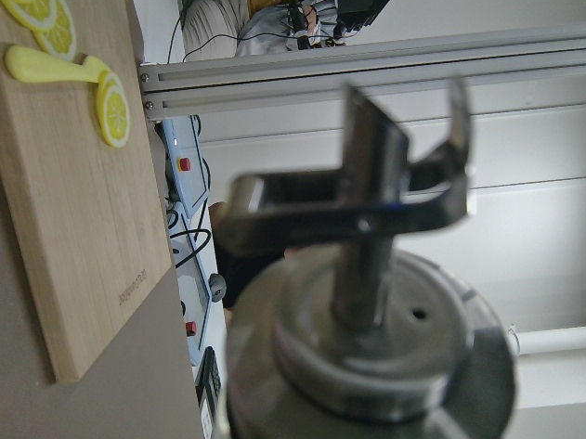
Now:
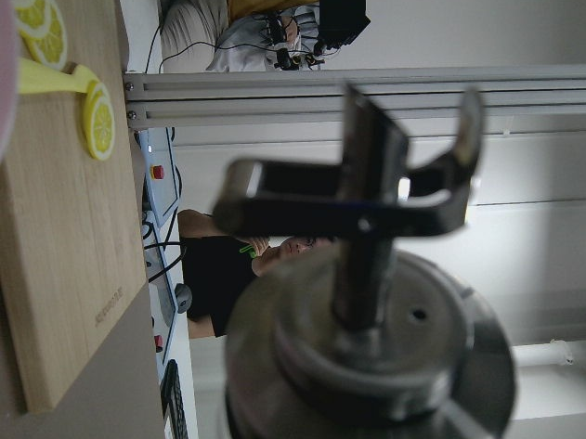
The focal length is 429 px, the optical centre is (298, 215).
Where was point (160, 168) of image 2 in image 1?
[186, 160]
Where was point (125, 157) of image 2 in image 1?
[143, 145]
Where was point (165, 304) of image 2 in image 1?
[199, 293]
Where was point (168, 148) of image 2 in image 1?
[194, 140]
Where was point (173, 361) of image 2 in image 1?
[210, 348]
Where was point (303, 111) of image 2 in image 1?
[315, 90]
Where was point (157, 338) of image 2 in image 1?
[190, 324]
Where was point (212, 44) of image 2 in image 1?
[233, 36]
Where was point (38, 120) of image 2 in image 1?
[50, 108]
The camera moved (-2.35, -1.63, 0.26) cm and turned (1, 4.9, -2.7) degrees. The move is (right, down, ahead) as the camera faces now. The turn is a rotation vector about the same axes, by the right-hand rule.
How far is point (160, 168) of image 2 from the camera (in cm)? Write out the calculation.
In image 1: (186, 160)
Lens distortion: small
Without the rotation = (186, 160) rotated by (-1, -4.9, 2.7) degrees = (149, 160)
Shift in x = 149 - 160 = -11 px
Pixels from centre = 149 - 298 = -149 px
Depth = (focal length · move right - pixels from centre · move ahead) / shift = (429 · (-2.35) - (-149) · 0.26) / (-11) = (-1008.15 - (-38.74)) / (-11) = -969.41 / (-11) = 88.1 cm
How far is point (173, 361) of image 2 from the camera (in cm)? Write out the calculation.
In image 1: (210, 348)
Lens distortion: small
Without the rotation = (210, 348) rotated by (-1, -4.9, 2.7) degrees = (164, 354)
Shift in x = 164 - 173 = -9 px, too small to triangulate
Depth by eye ≈ 107.1 cm
